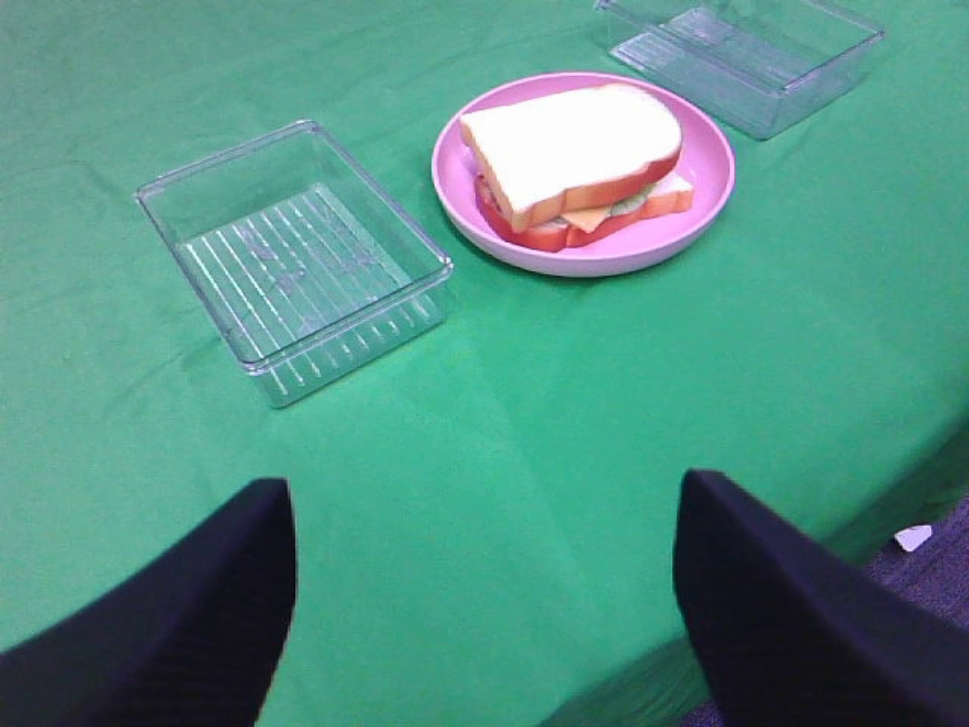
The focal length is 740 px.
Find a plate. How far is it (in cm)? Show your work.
Location: (644, 243)
Opposite edges: (432, 174), (733, 174)
Span in the image = 733 − 432 = 301 px
Actual span ≈ 20.6 cm
Depth = focal length × actual span / span in the image = 740 × 20.6 / 301 = 50.6 cm
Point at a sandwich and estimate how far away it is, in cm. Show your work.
Location: (577, 162)
Opposite edges: (476, 190), (681, 144)
Span in the image = √((681 − 476)² + (190 − 144)²) = 210 px
Actual span ≈ 13.9 cm
Depth = focal length × actual span / span in the image = 740 × 13.9 / 210 = 49.0 cm
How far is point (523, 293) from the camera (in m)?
0.485
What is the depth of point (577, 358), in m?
0.449
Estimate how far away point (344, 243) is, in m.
0.520
